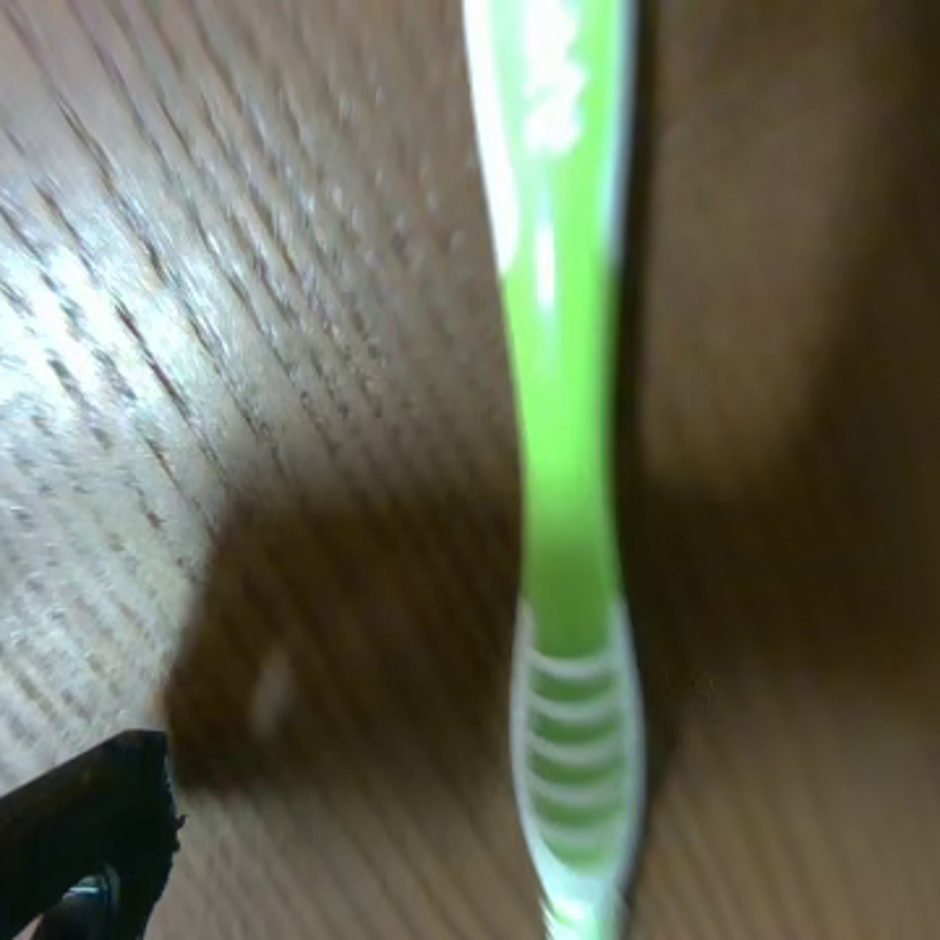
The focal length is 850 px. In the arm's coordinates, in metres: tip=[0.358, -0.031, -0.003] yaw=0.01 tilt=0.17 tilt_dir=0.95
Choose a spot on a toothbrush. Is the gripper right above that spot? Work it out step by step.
Toothbrush: pixel (549, 56)
Where the gripper would land: (550, 772)
Error right in the image ≈ 0.000 m
Error up in the image ≈ 0.073 m
Image right, in the arm's axes = (cos(yaw), sin(yaw)) = (cos(0.01), sin(0.01)) = (1.000, 0.010)
Image up, in the arm's axes = (-sin(yaw), cos(yaw)) = (-0.010, 1.000)
Move = error right × image right + error up × image up = 0.000 × (1.000, 0.010) + 0.073 × (-0.010, 1.000) = (-0.001, 0.073) m
Target = tip + move = (0.358, -0.031) + (-0.001, 0.073) = (0.357, 0.042) m
Distance to move = √((-0.001)² + 0.073²) = 0.073 m
Lined up (within 0.02 m)? 0.073 ≥ 0.02, so no
